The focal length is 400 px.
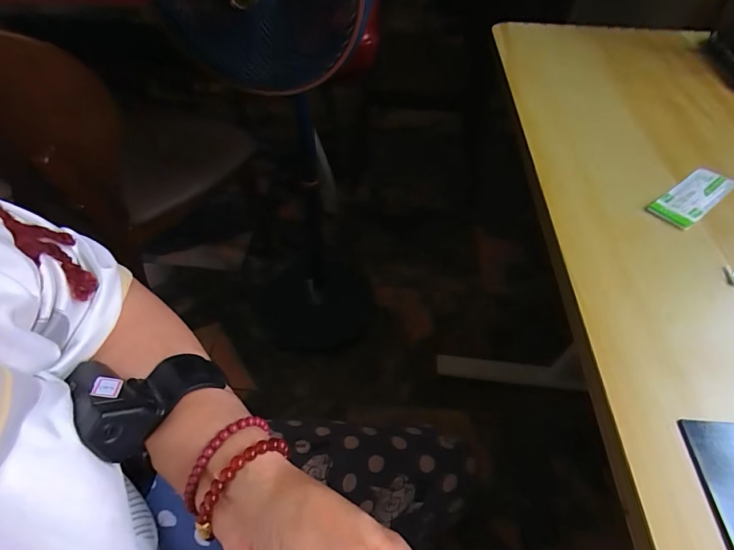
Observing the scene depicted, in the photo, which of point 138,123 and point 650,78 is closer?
point 650,78

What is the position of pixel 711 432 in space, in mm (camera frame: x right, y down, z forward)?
(179, 82, 210)

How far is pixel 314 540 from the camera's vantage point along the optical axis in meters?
0.19

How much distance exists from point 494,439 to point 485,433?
2.4 cm

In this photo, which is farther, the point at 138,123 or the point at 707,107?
the point at 138,123

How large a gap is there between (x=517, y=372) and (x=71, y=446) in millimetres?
1049

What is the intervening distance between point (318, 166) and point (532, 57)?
46.20 inches

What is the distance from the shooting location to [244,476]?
0.22m

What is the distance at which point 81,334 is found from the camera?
0.830 feet

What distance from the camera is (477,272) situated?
138.8cm

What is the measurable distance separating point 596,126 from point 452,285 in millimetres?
959

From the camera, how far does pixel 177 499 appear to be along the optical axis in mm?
352

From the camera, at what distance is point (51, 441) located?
0.19 meters

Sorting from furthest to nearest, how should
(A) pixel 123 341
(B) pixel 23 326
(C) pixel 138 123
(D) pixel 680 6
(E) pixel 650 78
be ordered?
1. (C) pixel 138 123
2. (D) pixel 680 6
3. (E) pixel 650 78
4. (A) pixel 123 341
5. (B) pixel 23 326

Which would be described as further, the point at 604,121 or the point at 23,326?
the point at 604,121

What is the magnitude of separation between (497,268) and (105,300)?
4.158 ft

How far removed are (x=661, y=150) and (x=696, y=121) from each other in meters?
0.06

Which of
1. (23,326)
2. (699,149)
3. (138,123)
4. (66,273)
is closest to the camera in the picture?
(23,326)

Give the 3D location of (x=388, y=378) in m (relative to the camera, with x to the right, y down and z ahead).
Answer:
(0.061, 0.294, 1.134)

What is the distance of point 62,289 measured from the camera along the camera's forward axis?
239 millimetres

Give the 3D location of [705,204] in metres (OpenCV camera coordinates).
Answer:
(0.270, -0.055, 0.326)

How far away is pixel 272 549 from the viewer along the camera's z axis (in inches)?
7.58

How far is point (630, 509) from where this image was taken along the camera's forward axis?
0.655 ft
